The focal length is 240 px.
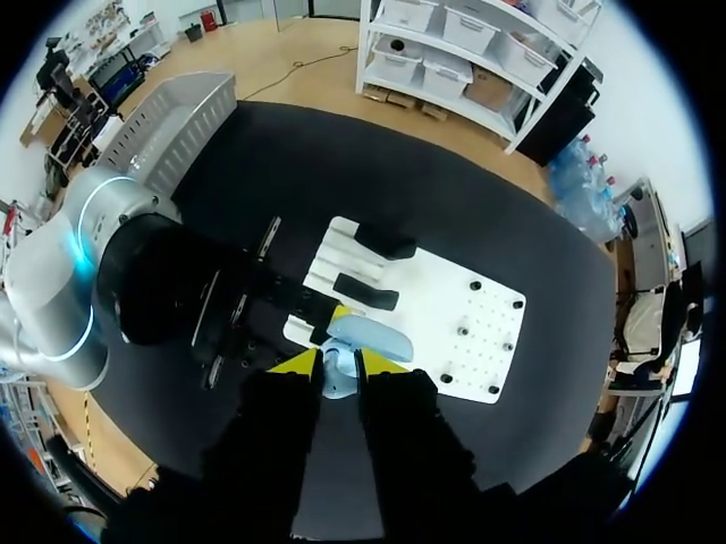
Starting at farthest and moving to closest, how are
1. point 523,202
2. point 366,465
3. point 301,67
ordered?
point 301,67 → point 523,202 → point 366,465

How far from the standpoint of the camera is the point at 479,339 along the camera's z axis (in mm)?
259

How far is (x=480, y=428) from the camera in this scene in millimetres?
233

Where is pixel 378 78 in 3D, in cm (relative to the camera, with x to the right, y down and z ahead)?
(19.1, -119.9, 119.8)

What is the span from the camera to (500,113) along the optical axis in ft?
3.919

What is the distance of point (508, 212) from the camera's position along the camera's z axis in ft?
1.028

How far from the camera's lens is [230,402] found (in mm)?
232

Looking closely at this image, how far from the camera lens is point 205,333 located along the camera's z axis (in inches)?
5.12

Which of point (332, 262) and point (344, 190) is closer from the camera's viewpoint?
point (332, 262)

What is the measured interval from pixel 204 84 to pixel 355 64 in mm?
1793

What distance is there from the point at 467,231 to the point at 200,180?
1.318ft

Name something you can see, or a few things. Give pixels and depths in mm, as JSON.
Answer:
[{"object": "case", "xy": [369, 336], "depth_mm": 119}]

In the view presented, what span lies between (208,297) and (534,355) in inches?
15.97

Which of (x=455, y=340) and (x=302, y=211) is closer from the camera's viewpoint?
(x=455, y=340)

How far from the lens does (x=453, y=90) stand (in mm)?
1067

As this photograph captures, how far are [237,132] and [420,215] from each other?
12.76 inches

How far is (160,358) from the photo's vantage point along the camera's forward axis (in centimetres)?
23.5

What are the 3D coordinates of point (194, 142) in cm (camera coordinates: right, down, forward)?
(-25.0, -19.9, 29.3)
